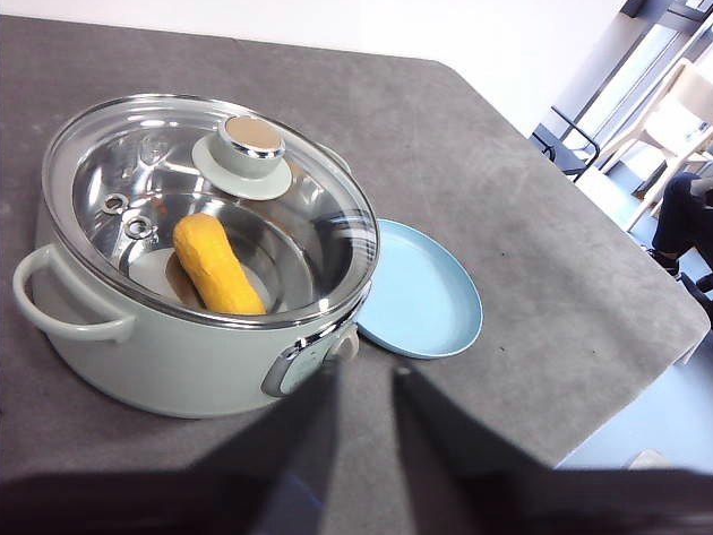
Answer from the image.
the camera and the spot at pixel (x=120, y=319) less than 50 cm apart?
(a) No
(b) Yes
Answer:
(b)
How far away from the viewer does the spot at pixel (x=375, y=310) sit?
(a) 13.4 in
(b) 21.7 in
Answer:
(b)
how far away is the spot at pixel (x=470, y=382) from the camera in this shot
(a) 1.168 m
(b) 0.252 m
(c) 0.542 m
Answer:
(c)
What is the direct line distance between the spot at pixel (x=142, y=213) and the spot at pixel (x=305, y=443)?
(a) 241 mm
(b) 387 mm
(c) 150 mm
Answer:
(b)
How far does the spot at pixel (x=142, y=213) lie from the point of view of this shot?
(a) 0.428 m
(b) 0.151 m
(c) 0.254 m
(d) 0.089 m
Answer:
(a)
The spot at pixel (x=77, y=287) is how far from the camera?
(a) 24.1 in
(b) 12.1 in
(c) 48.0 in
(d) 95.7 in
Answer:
(b)
